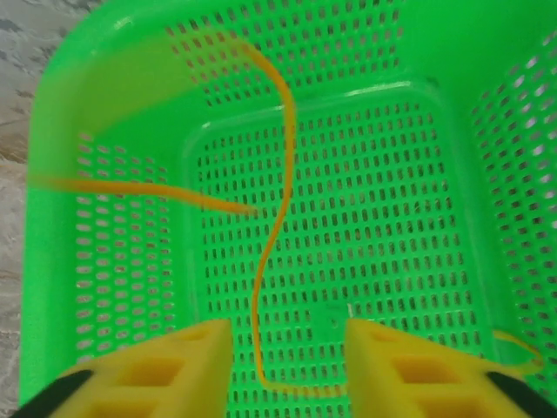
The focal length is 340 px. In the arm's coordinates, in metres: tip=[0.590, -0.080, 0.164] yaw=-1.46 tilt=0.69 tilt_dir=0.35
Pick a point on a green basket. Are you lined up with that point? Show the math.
Green basket: at (114, 104)
Going straight down, the gripper lands at: (327, 307)
Offset right in the picture ≈ -0.112 m
Offset up in the picture ≈ 0.116 m
Picture right, in the arm's axes = (cos(yaw), sin(yaw)) = (cos(-1.46), sin(-1.46)) = (0.111, -0.994)
Picture up, in the arm's axes = (-sin(yaw), cos(yaw)) = (0.994, 0.111)
Move = offset right * picture right + offset up * picture up = -0.112 * (0.111, -0.994) + 0.116 * (0.994, 0.111) = (0.103, 0.124) m
Goal = tip + move = (0.590, -0.080) + (0.103, 0.124) = (0.693, 0.044) m
Length of the move = sqrt(0.103^2 + 0.124^2) = 0.161 m
Lined up (within 0.02 m)? 0.161 >= 0.02, so no
